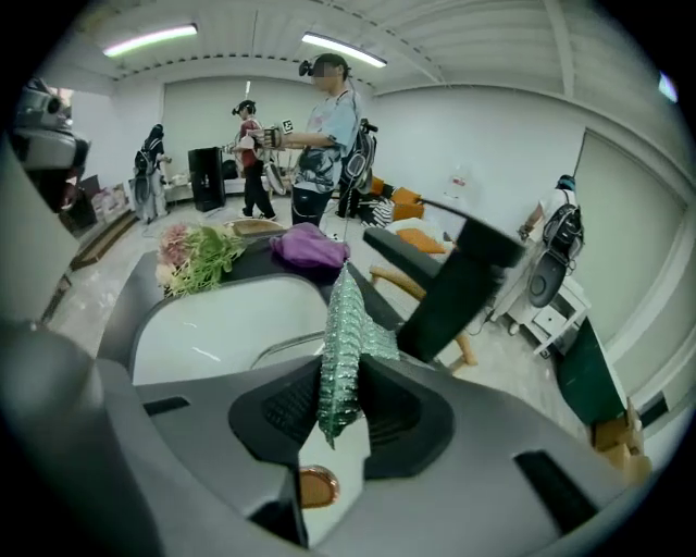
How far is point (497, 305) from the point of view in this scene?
1.299 meters

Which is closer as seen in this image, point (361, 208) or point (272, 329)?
point (272, 329)

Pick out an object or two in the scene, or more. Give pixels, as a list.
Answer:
- cloth (344, 349)

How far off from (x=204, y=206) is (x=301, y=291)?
125.62 inches

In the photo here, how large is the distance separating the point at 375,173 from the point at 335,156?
10.065 feet

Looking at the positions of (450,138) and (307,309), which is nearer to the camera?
(307,309)

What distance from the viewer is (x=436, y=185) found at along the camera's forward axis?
2.277m

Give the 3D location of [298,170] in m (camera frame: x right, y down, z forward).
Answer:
(-0.304, -0.641, 0.866)

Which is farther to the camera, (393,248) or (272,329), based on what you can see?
(272,329)

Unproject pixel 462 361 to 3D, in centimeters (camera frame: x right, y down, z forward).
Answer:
(27.4, 20.6, 31.9)

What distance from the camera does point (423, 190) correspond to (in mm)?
2506

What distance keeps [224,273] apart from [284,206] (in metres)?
3.030

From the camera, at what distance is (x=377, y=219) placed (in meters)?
2.606

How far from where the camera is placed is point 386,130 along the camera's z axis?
2726 mm

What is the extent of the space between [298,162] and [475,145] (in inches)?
97.34

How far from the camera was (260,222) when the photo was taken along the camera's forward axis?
46.07 inches

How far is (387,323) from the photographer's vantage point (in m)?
0.238

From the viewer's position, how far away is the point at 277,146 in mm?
641
